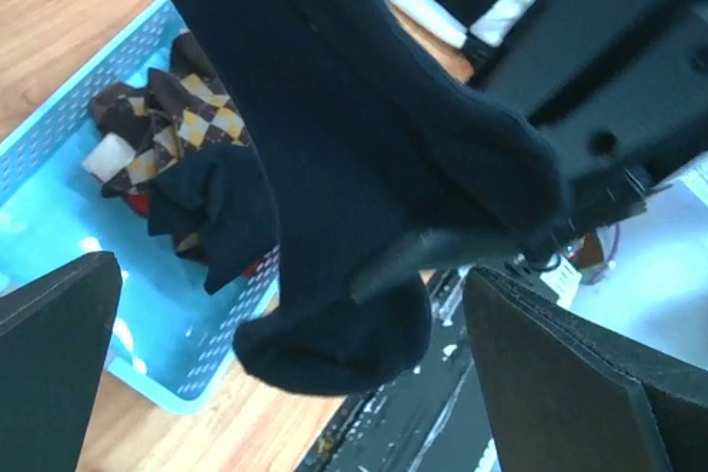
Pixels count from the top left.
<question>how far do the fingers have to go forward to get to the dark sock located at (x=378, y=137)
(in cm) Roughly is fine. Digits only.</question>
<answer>4</answer>
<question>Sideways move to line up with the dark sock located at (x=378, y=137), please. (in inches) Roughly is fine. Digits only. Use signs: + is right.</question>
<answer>1</answer>
